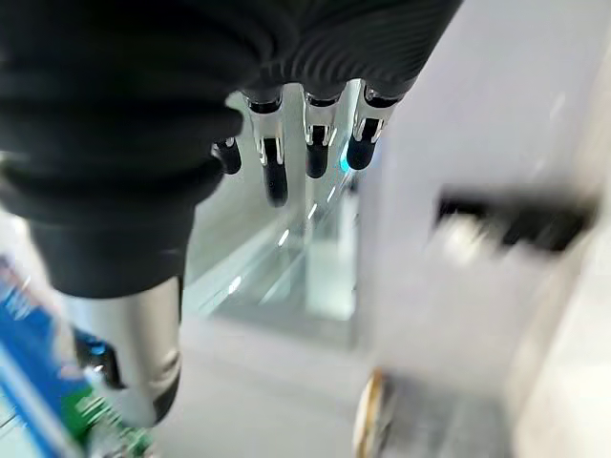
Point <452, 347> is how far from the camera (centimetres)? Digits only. 59.8
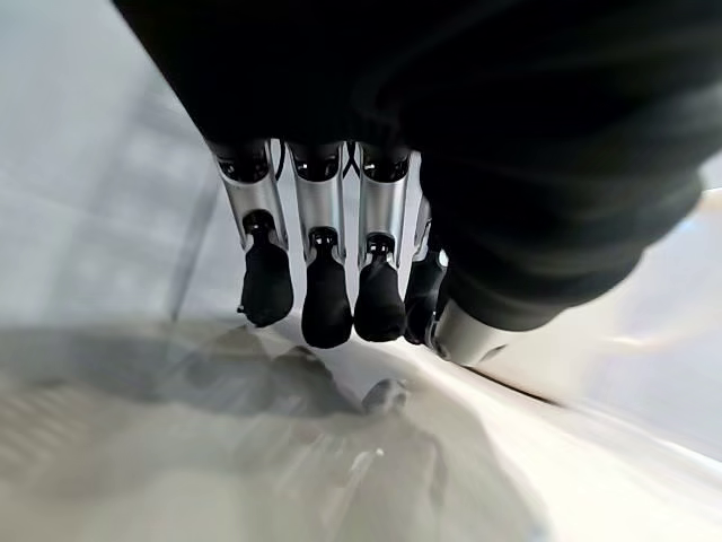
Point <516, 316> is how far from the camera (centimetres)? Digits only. 8.2
